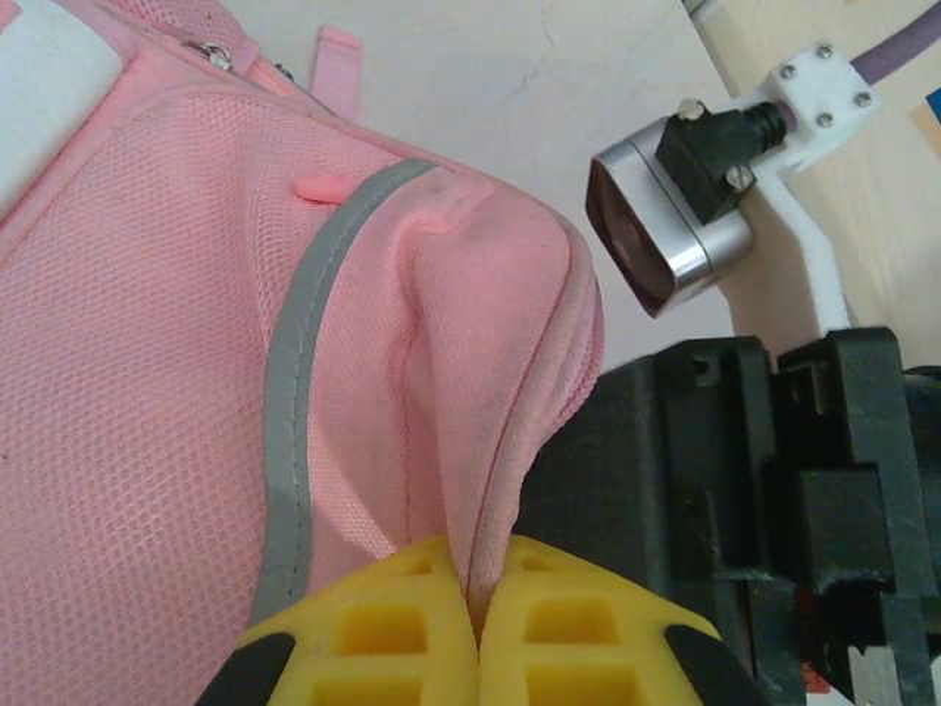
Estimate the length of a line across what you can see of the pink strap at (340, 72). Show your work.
True size ≈ 2.8 cm
Edges: (314, 71), (359, 73)
Size in pixels = √((359 − 314)² + (73 − 71)²) = 45 px
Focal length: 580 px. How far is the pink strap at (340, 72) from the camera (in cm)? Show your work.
Distance = focal length × true size / size in pixels = 580 × 2.8 / 45 = 36.1 cm
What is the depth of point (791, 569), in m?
0.094
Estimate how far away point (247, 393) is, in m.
0.164
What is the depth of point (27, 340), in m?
0.155
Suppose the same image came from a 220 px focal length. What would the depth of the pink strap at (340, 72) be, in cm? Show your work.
Distance = focal length × true size / size in pixels = 220 × 2.8 / 45 = 13.7 cm
